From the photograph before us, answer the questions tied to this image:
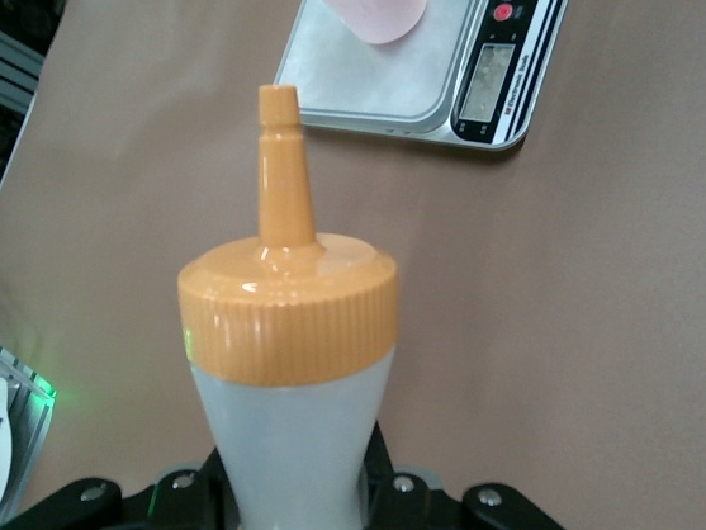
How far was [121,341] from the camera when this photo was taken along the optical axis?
459 mm

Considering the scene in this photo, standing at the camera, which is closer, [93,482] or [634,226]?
[93,482]

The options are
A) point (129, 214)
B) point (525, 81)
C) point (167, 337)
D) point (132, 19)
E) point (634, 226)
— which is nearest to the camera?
point (634, 226)

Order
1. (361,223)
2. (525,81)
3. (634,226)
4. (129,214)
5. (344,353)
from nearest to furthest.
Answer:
(344,353) → (634,226) → (525,81) → (361,223) → (129,214)

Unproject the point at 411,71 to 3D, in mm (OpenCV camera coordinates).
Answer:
(39, -131, 332)

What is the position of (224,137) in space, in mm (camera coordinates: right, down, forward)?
(-119, -118, 452)

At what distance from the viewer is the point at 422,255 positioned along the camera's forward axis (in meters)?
0.340

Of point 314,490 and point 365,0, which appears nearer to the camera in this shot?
point 314,490

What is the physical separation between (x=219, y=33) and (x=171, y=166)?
0.143m

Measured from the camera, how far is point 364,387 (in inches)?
4.16

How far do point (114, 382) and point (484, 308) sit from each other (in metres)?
0.346

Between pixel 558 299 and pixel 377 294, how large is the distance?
22.7 centimetres

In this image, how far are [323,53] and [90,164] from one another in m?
0.327

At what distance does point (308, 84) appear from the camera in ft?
1.217

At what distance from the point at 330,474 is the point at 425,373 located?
0.218 m

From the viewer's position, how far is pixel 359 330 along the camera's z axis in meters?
0.099

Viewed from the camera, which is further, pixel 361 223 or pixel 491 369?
pixel 361 223

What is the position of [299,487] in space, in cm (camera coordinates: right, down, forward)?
(-1.2, 5.0, 11.0)

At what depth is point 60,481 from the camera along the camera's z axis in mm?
457

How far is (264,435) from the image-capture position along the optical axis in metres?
0.102

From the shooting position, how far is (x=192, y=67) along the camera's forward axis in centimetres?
49.6

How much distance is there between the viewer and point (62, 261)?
528 mm

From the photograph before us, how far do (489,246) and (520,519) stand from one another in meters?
0.233
